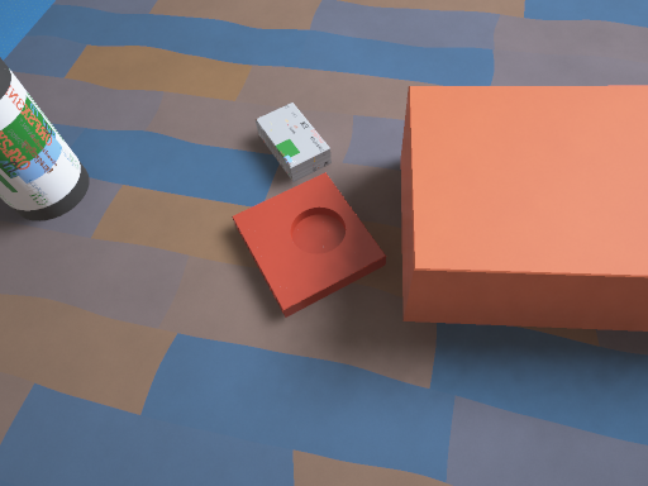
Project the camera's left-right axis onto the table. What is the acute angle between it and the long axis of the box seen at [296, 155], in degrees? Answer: 59
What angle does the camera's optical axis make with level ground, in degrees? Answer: 59
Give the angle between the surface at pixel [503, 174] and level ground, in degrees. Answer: 0
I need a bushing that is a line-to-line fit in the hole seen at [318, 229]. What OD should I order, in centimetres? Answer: 4.0
